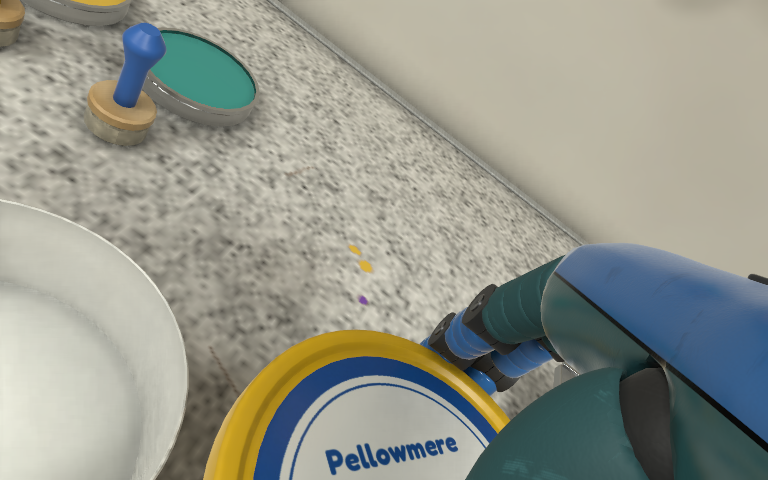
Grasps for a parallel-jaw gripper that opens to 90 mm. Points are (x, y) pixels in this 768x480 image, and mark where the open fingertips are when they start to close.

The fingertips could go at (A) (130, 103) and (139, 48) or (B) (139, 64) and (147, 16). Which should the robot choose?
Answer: A

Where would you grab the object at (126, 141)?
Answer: [[93, 56], [173, 89]]

